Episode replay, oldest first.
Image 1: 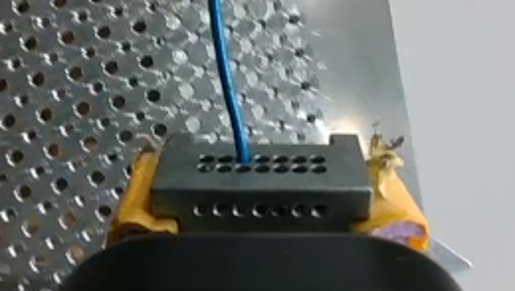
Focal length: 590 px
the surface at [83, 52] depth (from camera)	33.7 centimeters
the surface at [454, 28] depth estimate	40.3 centimeters
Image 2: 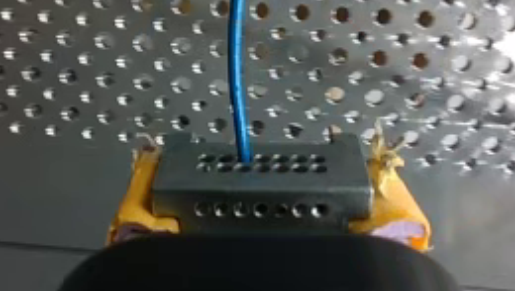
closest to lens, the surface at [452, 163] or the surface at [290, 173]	the surface at [290, 173]
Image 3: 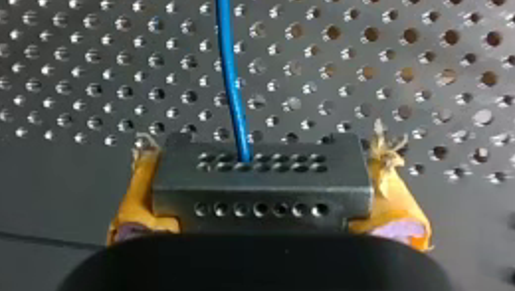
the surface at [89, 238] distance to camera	37.5 centimeters
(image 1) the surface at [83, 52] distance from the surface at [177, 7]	5.9 centimeters
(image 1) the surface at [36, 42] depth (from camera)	33.3 centimeters
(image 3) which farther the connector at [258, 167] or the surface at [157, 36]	the surface at [157, 36]
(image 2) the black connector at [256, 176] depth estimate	11.9 centimeters
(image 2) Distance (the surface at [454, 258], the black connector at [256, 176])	23.5 centimeters
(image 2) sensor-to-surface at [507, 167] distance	30.6 centimeters
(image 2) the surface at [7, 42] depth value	31.3 centimeters
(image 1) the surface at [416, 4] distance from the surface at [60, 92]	23.5 centimeters
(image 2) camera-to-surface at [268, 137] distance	31.5 centimeters
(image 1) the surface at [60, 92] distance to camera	33.6 centimeters
